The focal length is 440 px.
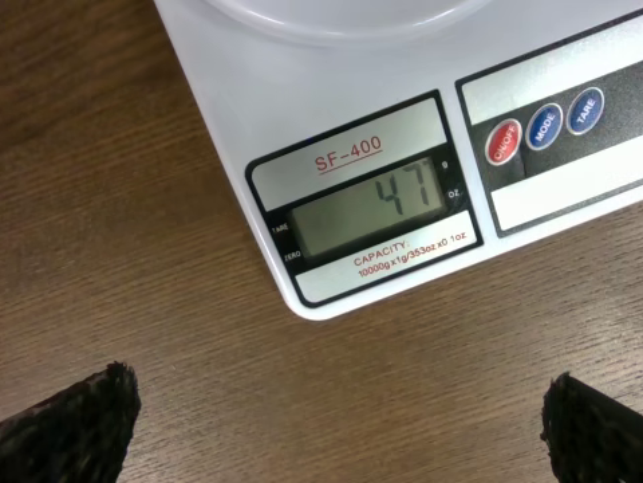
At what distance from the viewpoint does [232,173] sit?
0.482 feet

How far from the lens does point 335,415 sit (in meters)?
0.182

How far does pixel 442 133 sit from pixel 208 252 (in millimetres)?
99

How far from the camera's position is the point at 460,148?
0.144m

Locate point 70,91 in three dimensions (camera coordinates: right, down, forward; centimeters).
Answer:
(-9.3, -5.6, 16.7)

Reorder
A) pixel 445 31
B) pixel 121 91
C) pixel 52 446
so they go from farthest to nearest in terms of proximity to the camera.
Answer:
1. pixel 121 91
2. pixel 445 31
3. pixel 52 446

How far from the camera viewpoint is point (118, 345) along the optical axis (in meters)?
0.182

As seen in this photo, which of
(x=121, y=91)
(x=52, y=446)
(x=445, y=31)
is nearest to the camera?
(x=52, y=446)

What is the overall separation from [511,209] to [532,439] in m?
0.103

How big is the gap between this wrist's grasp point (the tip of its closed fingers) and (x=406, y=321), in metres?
0.085

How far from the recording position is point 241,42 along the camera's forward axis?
137mm

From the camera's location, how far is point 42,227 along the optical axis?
0.175 m

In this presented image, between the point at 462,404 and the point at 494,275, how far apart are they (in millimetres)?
56

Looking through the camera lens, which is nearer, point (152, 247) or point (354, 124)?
point (354, 124)

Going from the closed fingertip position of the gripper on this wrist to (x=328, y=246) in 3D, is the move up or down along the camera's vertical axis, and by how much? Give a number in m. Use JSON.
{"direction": "up", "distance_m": 0.032}

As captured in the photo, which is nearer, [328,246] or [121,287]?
[328,246]

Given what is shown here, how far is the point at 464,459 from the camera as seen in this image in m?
0.182

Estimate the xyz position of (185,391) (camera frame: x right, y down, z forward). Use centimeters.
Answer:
(-5.6, 6.2, 18.3)

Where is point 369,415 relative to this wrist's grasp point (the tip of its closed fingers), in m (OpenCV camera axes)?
(0.015, 0.039, 0.086)

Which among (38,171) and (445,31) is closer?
(445,31)

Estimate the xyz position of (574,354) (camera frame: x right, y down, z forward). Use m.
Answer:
(0.105, 0.047, 0.173)

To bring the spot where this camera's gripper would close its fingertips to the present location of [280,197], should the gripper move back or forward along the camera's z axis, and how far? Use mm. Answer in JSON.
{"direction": "forward", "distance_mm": 54}

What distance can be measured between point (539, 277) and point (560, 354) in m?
0.035

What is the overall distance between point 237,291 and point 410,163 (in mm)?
84

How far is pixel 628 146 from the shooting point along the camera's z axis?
0.143 meters

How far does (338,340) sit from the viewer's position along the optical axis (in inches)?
6.98

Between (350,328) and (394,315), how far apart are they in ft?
0.061
